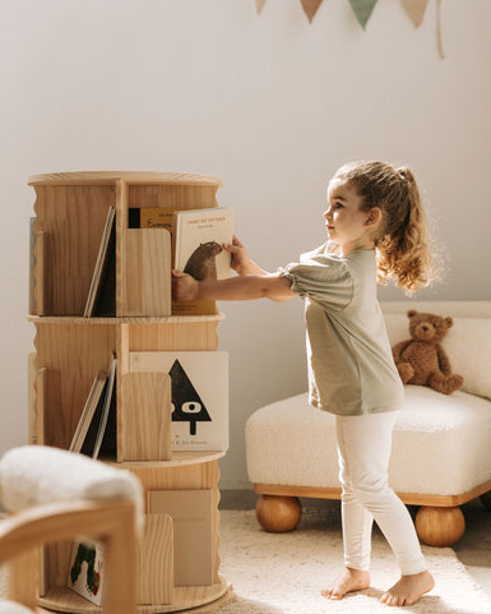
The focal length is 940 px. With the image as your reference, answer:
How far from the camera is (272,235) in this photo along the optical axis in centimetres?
340

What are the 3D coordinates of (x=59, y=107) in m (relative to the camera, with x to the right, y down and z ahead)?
(-0.66, -0.71, 3.35)

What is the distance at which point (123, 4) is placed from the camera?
3.34 meters

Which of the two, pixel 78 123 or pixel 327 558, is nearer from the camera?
pixel 327 558

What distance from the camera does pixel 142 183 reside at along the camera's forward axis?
219 centimetres

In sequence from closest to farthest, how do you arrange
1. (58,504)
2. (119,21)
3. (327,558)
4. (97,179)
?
(58,504), (97,179), (327,558), (119,21)

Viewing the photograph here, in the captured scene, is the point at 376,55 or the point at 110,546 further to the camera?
the point at 376,55

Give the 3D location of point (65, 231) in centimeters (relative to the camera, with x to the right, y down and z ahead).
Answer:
(-42, -18, 222)

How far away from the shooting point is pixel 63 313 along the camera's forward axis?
224 centimetres

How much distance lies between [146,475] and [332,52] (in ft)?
5.85

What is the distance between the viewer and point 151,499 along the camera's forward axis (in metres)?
2.26

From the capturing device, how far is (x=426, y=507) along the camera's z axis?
2727 millimetres

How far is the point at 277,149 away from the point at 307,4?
516mm

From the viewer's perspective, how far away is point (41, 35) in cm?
334

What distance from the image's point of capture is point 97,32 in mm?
3343

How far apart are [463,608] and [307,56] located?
2.00 meters

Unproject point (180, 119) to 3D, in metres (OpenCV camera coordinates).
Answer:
(-0.23, -0.67, 3.37)

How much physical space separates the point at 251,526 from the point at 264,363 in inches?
25.8

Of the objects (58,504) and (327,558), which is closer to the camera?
(58,504)

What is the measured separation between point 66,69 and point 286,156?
0.83 m

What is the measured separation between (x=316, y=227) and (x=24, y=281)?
106 cm

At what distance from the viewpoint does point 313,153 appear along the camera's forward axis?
3.38 m

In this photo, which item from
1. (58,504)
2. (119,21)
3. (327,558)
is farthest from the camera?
(119,21)
